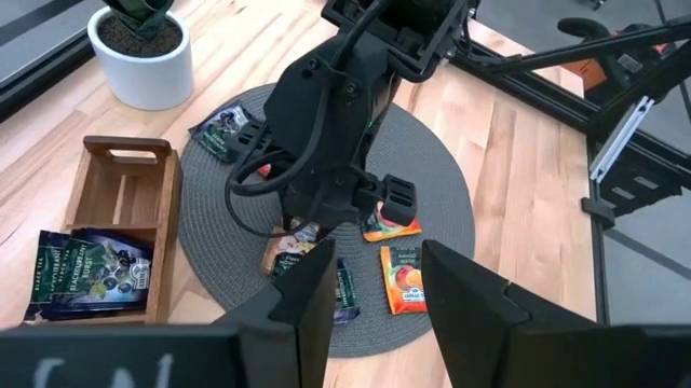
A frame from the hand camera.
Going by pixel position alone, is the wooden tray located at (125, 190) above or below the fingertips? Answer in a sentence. In the frame, the wooden tray located at (125, 190) is above the fingertips.
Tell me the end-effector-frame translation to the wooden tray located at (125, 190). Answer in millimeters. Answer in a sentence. Using the gripper's own axes, the move from the fingertips to the wooden tray located at (125, 190) is 236 mm left, 58 mm down and 235 mm forward.
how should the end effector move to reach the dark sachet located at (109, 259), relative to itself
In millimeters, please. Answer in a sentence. 208 mm left, 91 mm down and 155 mm forward to get there.
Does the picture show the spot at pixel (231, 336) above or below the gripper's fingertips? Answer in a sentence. In the picture, the spot at pixel (231, 336) is below the gripper's fingertips.
